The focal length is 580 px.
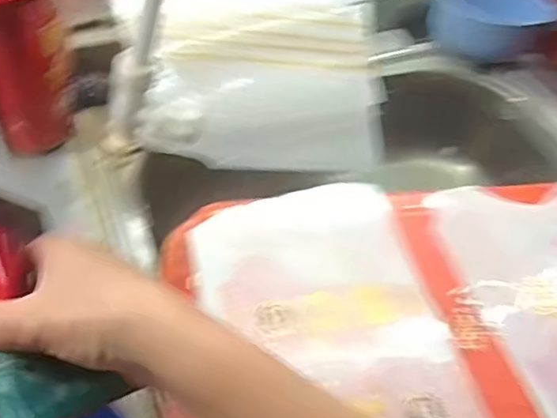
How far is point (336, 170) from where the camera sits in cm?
62.0

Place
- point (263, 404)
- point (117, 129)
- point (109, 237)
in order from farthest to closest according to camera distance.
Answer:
point (117, 129) → point (109, 237) → point (263, 404)

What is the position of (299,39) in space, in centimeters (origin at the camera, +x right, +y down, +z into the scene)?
(1.6, -18.3, 62.0)

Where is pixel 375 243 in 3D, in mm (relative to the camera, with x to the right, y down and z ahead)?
(71, 26, 486)

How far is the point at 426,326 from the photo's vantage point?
0.447m

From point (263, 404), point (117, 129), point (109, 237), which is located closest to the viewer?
point (263, 404)

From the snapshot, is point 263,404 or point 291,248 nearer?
point 263,404

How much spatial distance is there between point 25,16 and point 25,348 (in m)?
0.260

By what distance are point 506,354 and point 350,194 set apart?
0.164 meters

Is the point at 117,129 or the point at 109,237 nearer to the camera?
the point at 109,237

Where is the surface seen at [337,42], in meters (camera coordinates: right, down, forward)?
(0.057, -0.179, 0.627)

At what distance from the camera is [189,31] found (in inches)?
23.33

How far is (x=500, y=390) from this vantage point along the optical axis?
430mm

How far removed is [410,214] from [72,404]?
33.3 cm

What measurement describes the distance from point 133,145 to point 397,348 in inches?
10.92

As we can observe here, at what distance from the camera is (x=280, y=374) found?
274 millimetres

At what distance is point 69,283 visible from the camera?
0.892 feet

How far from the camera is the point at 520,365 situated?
44.4 centimetres

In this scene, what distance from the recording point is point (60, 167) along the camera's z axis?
0.493m

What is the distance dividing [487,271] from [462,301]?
0.125ft

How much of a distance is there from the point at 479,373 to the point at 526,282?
9.3cm

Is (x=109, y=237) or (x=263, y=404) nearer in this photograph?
(x=263, y=404)

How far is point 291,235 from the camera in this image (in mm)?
481
